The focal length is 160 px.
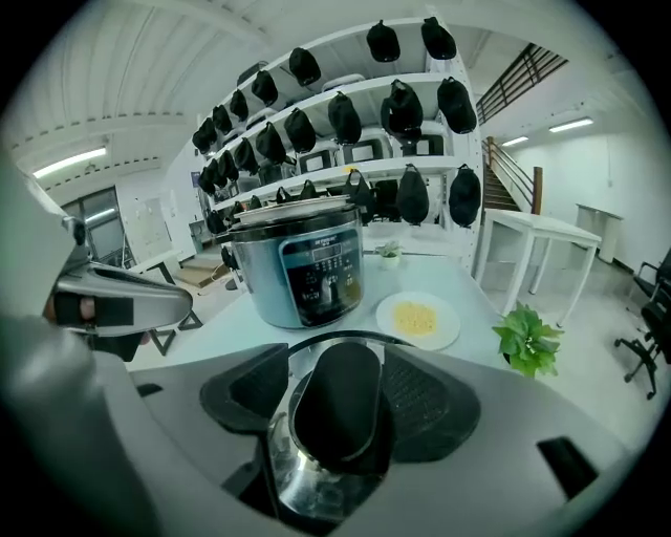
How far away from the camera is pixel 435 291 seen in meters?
0.319

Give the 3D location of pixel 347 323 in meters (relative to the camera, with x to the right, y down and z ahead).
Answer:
(0.027, 0.103, 0.281)

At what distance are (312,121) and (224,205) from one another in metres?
0.958

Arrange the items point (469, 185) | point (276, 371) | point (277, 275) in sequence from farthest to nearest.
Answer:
point (469, 185) → point (277, 275) → point (276, 371)

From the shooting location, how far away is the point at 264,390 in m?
0.063

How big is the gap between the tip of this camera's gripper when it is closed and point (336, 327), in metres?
0.177

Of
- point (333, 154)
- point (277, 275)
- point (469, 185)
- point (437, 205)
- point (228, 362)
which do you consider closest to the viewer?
point (228, 362)

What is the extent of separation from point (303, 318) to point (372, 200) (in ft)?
2.165

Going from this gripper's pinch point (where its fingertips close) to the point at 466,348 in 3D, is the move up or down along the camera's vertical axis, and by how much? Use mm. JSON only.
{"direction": "down", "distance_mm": 70}

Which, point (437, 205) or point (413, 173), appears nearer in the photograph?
point (413, 173)

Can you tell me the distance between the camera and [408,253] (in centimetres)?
77.7

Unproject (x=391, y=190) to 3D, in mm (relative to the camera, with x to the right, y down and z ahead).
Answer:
(582, -767, 1428)

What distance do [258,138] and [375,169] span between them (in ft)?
2.211

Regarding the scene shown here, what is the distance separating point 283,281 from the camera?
0.205m

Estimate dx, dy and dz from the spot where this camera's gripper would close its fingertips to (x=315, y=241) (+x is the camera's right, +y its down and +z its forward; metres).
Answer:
(-0.015, -0.085, 0.085)

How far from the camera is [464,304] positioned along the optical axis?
262 mm

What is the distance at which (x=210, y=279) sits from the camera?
2168 millimetres

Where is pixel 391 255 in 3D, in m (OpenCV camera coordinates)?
(0.167, -0.035, 0.434)

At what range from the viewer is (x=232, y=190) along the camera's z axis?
1255mm

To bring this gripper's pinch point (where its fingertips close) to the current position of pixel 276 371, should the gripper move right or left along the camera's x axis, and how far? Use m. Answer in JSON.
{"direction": "left", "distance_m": 0.023}

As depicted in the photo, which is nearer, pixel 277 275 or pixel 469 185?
pixel 277 275

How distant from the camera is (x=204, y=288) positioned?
200.1cm

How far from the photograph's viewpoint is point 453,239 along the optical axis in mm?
759

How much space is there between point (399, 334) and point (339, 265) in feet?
0.495

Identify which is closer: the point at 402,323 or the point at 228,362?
the point at 228,362

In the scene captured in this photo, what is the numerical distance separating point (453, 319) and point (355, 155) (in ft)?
3.097

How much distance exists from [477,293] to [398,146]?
0.840 metres
